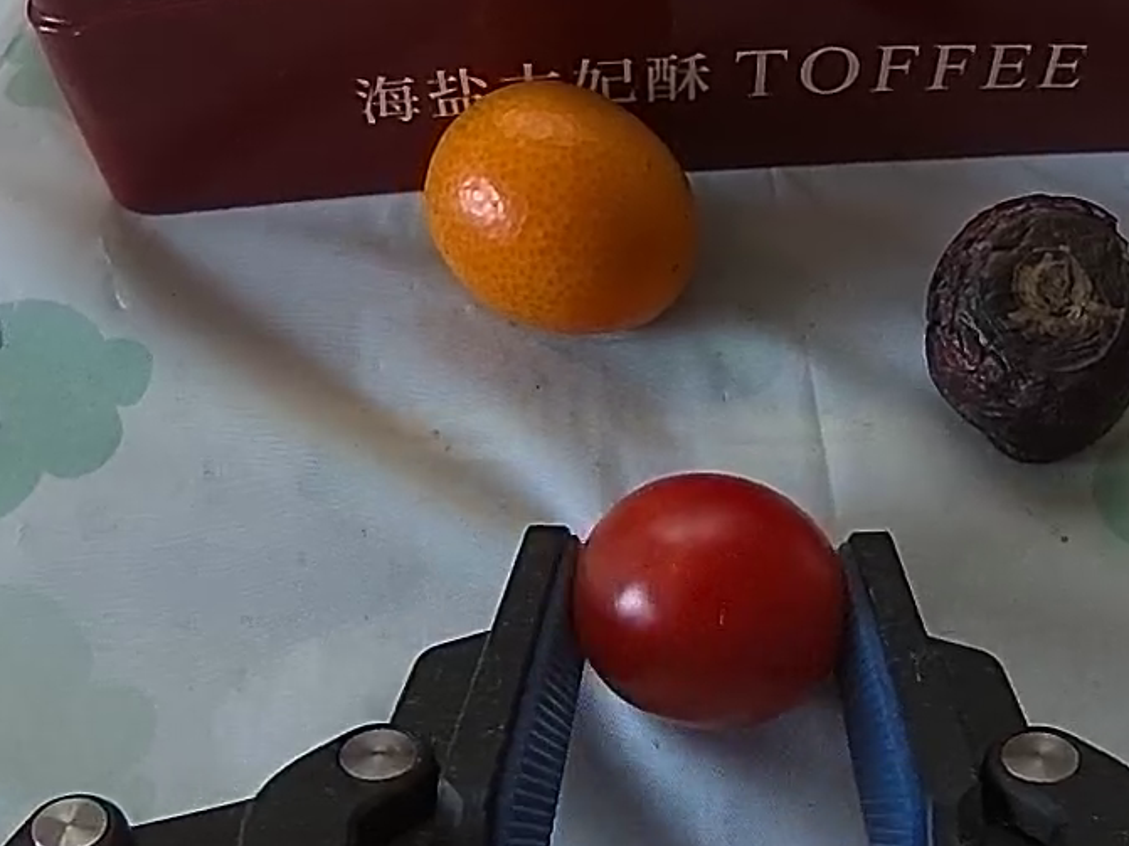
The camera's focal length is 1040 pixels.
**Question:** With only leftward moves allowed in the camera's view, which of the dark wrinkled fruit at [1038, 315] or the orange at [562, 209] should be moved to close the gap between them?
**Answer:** The dark wrinkled fruit

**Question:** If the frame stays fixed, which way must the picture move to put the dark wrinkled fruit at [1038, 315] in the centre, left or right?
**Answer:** Left

